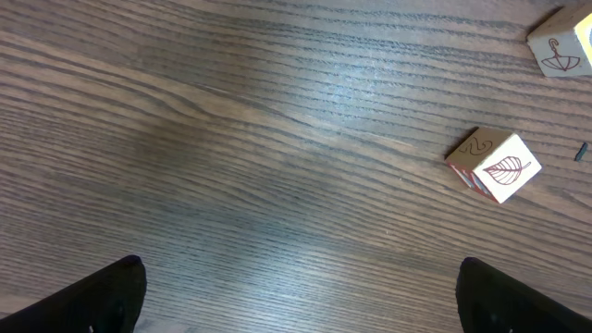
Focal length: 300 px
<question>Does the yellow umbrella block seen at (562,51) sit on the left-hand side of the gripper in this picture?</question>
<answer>No.</answer>
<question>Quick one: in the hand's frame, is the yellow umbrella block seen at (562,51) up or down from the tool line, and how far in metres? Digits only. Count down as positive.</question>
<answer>-0.058</answer>
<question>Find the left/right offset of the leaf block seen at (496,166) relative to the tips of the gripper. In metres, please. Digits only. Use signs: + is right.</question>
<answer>+0.111</answer>
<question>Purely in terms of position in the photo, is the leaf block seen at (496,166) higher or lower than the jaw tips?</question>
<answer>Higher.</answer>
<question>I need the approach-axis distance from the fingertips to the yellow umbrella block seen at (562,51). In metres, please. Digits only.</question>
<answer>0.104</answer>
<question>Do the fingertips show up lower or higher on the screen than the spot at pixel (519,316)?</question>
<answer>Higher.</answer>
